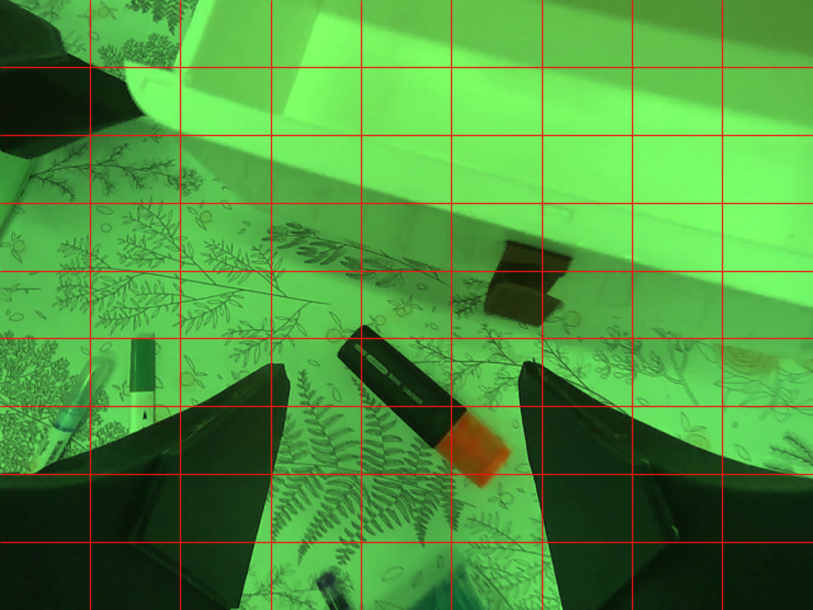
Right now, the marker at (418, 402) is 117 millimetres from the gripper tips.
